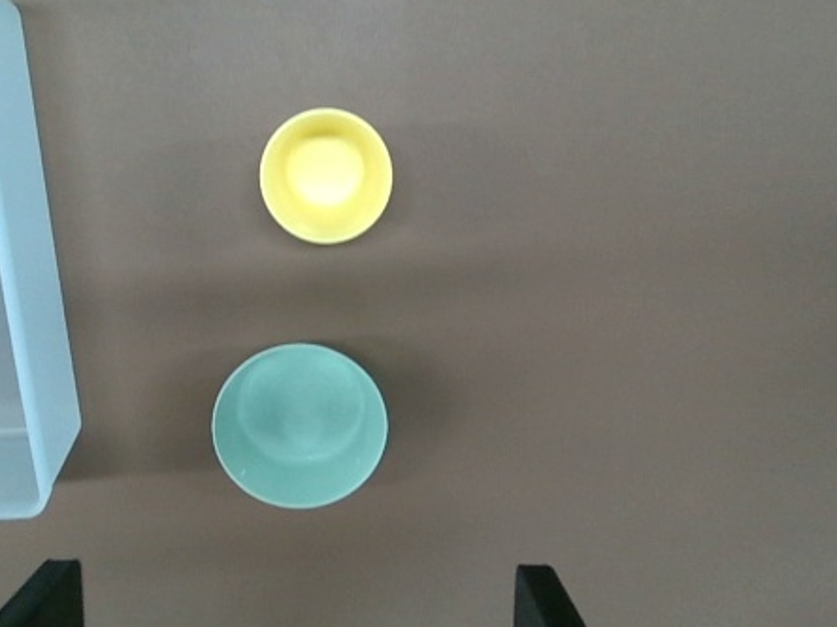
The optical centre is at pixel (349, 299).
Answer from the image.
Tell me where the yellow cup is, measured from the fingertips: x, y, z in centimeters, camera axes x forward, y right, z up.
(32.6, -0.6, 15.0)

